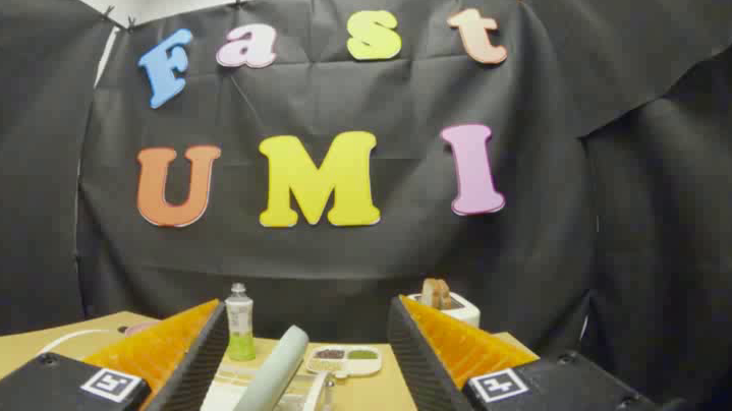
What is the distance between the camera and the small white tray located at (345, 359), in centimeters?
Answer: 64 cm.
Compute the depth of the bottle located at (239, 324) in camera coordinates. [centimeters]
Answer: 62 cm.
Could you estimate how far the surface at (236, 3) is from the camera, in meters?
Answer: 0.99 m.
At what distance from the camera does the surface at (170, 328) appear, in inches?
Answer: 4 in.
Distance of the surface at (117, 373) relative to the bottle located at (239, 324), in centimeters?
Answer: 63 cm.
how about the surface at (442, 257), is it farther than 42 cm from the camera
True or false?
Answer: True.
